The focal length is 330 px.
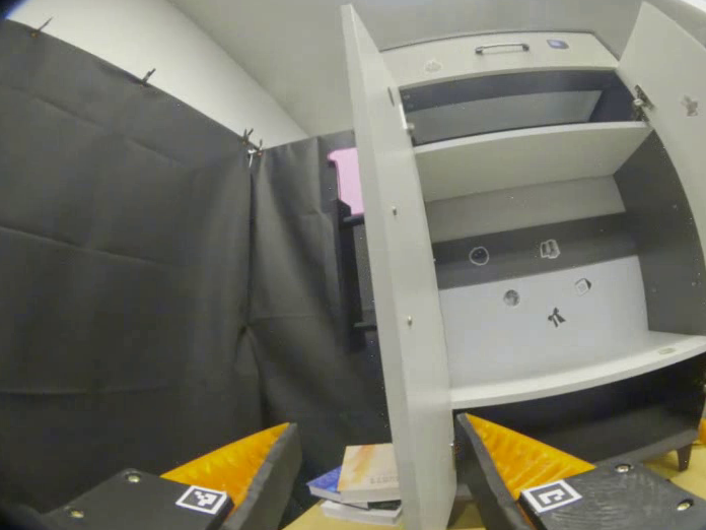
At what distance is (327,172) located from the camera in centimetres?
117.1

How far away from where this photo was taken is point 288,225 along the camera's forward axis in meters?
1.177

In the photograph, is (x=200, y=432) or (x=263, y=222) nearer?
(x=200, y=432)

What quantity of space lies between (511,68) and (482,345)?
0.659 m

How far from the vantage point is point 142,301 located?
810mm

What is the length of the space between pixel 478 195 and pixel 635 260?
1.393ft

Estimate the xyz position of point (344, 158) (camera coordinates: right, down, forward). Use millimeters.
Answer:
(-35, -451, 1157)

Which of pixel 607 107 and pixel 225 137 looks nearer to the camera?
pixel 607 107

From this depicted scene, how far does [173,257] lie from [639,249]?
1290 mm

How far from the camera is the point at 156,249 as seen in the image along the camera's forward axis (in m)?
0.883

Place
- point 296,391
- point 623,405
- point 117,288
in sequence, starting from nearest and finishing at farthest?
point 623,405 < point 117,288 < point 296,391

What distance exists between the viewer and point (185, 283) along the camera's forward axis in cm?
94.9

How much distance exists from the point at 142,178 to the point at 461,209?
0.968 m

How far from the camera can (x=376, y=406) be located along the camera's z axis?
0.952 metres

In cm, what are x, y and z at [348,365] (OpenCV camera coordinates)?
(-1.7, 36.9, 101.1)

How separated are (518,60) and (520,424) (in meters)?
0.842

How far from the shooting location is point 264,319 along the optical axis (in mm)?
1150

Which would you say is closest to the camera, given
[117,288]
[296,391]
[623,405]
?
[623,405]

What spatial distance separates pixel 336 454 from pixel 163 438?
1.920 ft

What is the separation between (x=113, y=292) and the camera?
739mm

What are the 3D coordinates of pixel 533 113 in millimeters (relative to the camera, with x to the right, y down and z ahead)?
(449, -437, 643)

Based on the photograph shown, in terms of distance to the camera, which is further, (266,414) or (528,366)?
(266,414)

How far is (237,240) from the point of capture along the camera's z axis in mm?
1187
